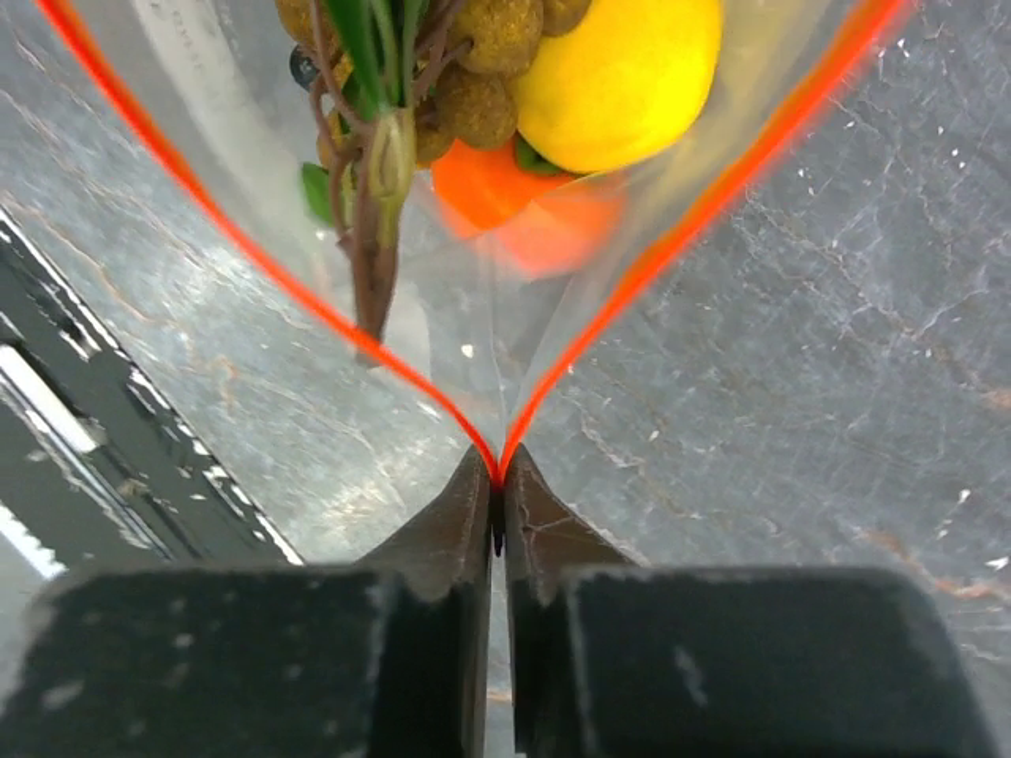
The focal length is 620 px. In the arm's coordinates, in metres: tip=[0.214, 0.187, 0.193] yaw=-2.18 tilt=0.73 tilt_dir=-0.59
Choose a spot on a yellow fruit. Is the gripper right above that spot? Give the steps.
Yellow fruit: pixel (612, 90)
Spot straight below the gripper: (505, 358)
Error right in the picture ≈ 0.031 m
Error up in the picture ≈ 0.094 m
Picture right, in the arm's axes = (cos(yaw), sin(yaw)) = (cos(-2.18), sin(-2.18)) = (-0.572, -0.820)
Picture up, in the arm's axes = (-sin(yaw), cos(yaw)) = (0.820, -0.572)
Move = error right × picture right + error up × picture up = 0.031 × (-0.572, -0.820) + 0.094 × (0.820, -0.572) = (0.059, -0.079) m
Goal = tip + move = (0.214, 0.187) + (0.059, -0.079) = (0.273, 0.108) m
Length of the move = √(0.059² + (-0.079)²) = 0.099 m
Lined up (within 0.02 m)? 0.099 ≥ 0.02, so no
